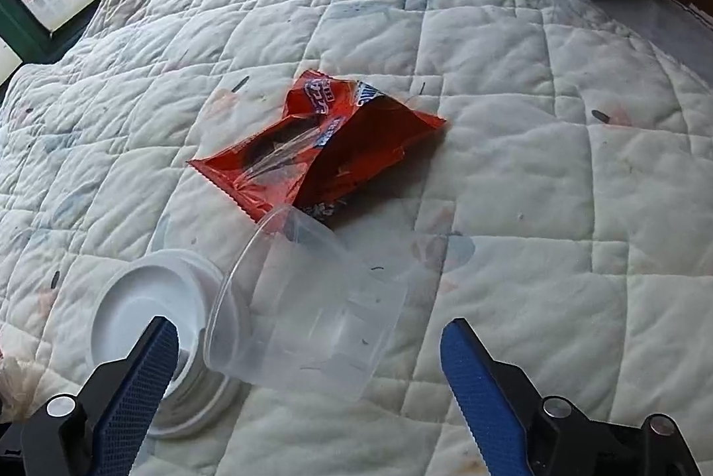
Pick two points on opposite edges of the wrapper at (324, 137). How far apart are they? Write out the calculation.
Physical size: about 8.0 cm
Edges: (238, 206), (382, 93)
Apparent size = sqrt((382 - 238)^2 + (206 - 93)^2) = 183 px
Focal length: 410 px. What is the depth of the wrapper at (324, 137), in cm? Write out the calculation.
Distance from the camera = focal length * physical size / apparent size = 410 * 8.0 / 183 = 17.9 cm
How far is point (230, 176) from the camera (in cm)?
18.5
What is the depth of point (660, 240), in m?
0.122
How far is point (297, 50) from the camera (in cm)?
25.2
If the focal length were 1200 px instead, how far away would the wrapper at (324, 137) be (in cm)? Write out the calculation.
Distance from the camera = focal length * physical size / apparent size = 1200 * 8.0 / 183 = 52.5 cm
